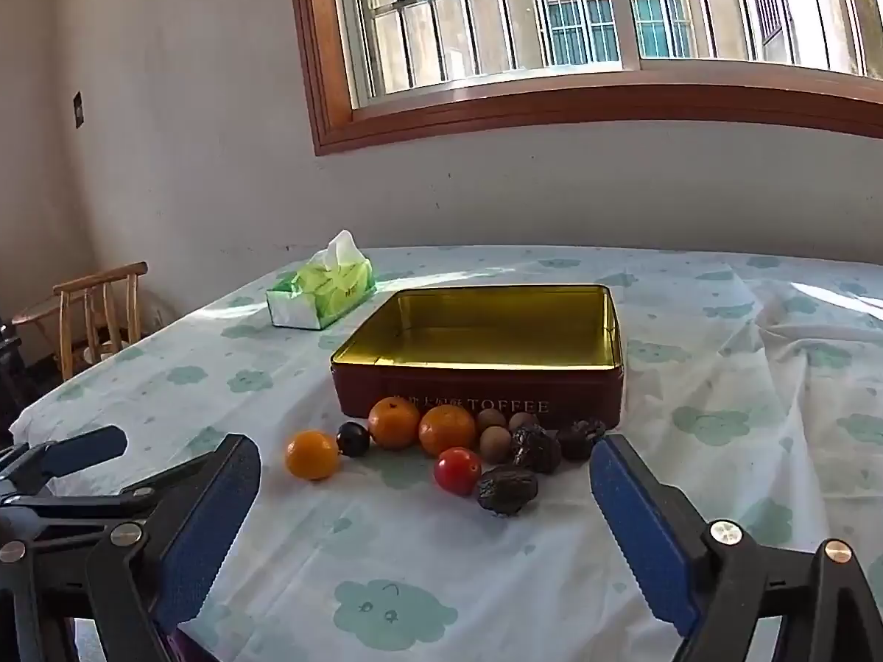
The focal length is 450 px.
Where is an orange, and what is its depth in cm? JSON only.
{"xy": [448, 426], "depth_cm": 30.5}
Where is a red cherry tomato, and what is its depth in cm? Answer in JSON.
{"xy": [456, 470], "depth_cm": 27.1}
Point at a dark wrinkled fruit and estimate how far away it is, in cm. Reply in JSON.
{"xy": [506, 490], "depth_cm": 24.7}
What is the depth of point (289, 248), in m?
1.285
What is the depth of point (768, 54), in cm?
65.2
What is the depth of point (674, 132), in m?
0.676
